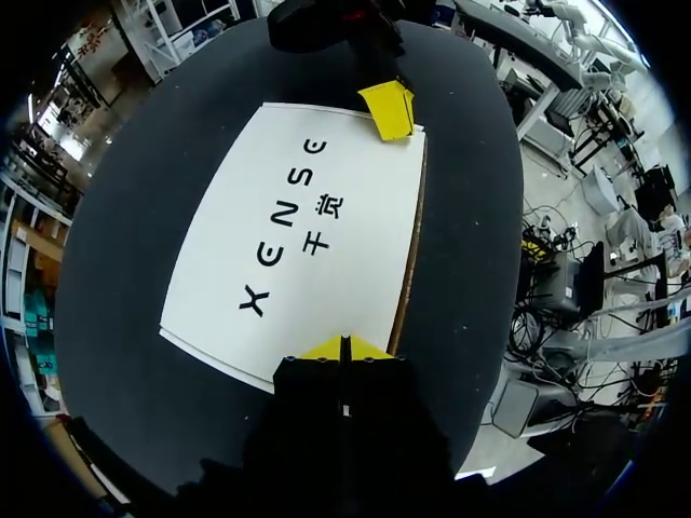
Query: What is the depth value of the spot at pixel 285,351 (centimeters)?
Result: 10 cm.
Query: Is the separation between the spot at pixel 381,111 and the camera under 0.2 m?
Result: Yep.
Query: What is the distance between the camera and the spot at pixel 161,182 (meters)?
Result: 0.18 m.
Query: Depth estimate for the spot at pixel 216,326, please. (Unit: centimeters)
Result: 11 cm.
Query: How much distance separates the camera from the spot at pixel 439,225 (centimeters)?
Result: 17 cm.
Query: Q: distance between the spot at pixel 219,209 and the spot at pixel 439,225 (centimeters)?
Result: 16 cm.
